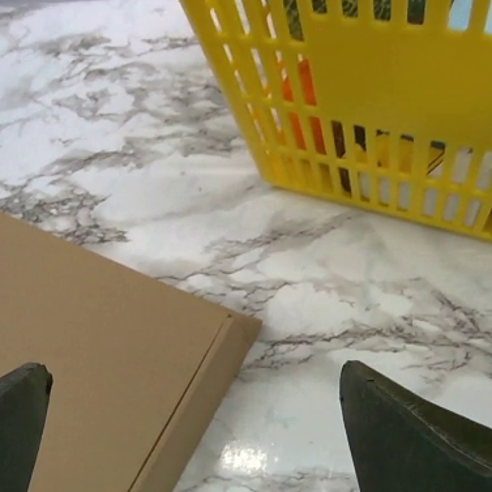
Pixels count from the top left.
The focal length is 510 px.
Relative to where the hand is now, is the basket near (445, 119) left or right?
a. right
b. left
a. right

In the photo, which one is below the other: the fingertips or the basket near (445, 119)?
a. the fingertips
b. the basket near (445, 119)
a. the fingertips

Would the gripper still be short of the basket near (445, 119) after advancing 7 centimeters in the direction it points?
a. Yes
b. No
a. Yes

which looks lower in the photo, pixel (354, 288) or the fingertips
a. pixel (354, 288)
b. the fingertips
b. the fingertips

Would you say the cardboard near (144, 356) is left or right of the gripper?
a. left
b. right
a. left

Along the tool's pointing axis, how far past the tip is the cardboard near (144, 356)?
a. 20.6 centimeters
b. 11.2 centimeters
b. 11.2 centimeters

